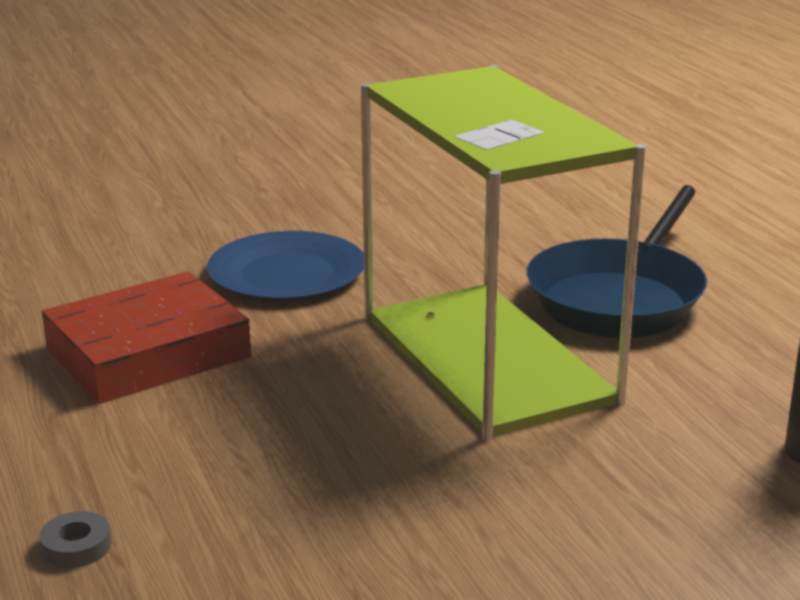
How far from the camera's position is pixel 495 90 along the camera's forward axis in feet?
5.453

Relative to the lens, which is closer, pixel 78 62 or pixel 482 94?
pixel 482 94

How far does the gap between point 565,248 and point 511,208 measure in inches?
9.82

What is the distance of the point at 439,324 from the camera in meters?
1.781

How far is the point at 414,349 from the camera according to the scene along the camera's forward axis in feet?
5.646

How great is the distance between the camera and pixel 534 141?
1.501 metres

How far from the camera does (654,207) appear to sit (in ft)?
7.111

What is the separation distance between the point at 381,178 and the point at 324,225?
0.213 meters

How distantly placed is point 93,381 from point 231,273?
1.171 feet

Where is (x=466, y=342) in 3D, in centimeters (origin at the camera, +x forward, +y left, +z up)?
(173.7, -8.4, -5.4)

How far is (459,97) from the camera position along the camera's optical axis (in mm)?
1638

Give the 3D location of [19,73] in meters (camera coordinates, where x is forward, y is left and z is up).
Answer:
(2.813, 0.777, 0.462)

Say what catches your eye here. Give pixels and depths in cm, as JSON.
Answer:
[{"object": "pan", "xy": [602, 278], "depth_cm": 192.7}, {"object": "box", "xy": [146, 335], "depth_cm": 166.9}]

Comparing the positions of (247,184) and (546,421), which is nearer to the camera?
(546,421)

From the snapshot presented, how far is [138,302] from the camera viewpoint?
1.750 metres

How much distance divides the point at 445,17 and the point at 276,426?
1813 mm

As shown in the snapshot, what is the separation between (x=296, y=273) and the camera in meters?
1.945

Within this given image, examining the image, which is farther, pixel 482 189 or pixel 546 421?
pixel 482 189
